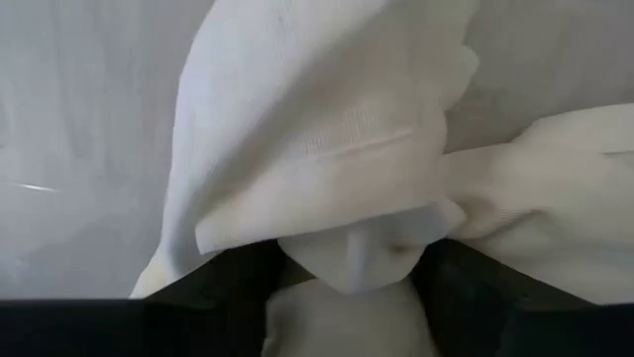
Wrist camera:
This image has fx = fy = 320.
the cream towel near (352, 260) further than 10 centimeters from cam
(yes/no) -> No
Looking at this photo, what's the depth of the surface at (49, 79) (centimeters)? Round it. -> 9
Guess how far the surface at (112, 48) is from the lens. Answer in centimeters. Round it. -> 8
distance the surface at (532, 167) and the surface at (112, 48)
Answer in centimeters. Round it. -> 11
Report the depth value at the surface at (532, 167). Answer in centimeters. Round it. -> 8
